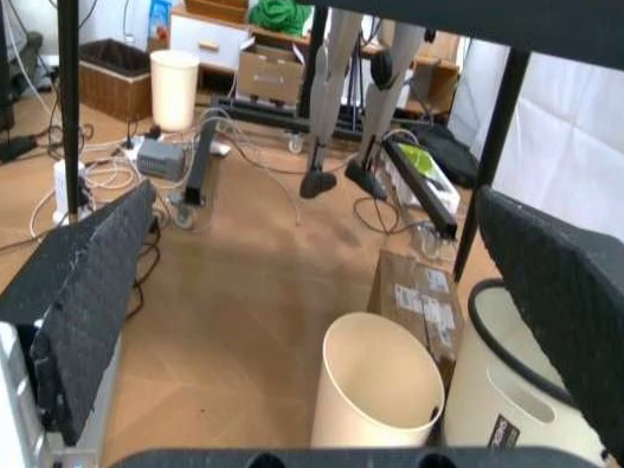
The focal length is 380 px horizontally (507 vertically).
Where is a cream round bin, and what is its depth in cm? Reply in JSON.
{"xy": [380, 396], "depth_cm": 81.2}
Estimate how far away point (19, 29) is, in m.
2.091
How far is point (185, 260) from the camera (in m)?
1.254
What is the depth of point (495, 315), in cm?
65.2
